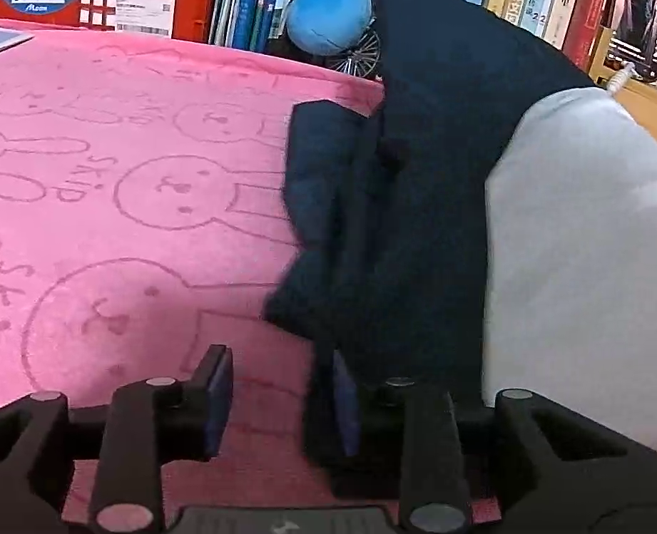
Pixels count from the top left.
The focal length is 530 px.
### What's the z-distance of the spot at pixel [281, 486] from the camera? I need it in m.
The distance between the lens and the spot at pixel [281, 486] is 0.142 meters.

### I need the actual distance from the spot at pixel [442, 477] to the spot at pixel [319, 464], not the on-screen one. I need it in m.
Between the spot at pixel [442, 477] and the spot at pixel [319, 464], the distance is 0.086 meters.

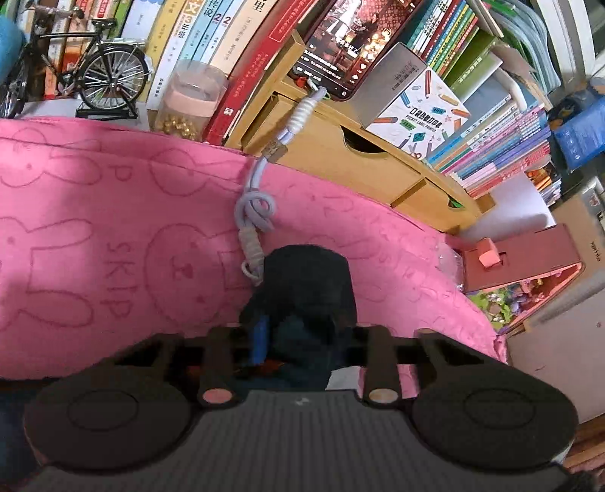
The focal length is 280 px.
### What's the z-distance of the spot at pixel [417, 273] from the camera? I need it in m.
The distance between the lens and the spot at pixel [417, 273] is 0.352 meters.

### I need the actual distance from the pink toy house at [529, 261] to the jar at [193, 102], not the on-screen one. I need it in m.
Between the pink toy house at [529, 261] and the jar at [193, 102], the distance is 0.531 meters.

